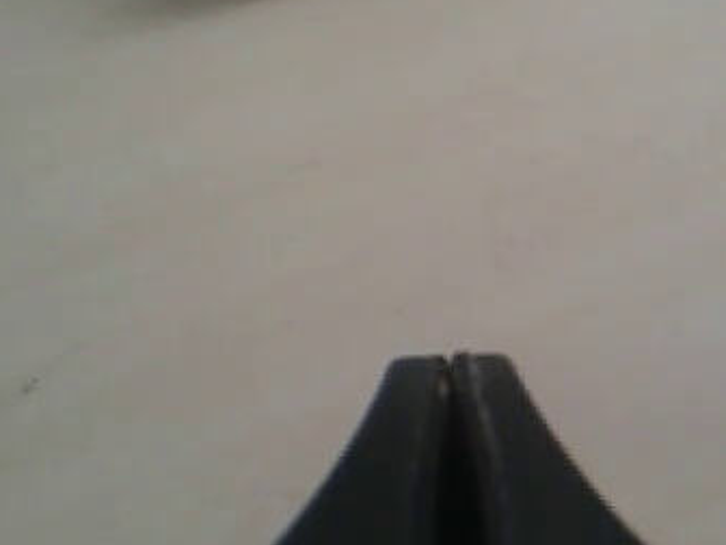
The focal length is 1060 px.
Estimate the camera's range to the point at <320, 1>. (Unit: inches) Judging by eye, the point at <320, 1> is 22.3 inches from the camera.
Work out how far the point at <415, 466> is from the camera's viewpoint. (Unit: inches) Along the camera's viewing axis, the point at <415, 466> is 3.6 inches out.
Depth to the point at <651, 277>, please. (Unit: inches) The depth of the point at <651, 277> is 14.6 inches.
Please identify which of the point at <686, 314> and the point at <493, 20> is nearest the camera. The nearer to the camera, of the point at <686, 314> and the point at <493, 20>, is the point at <686, 314>.
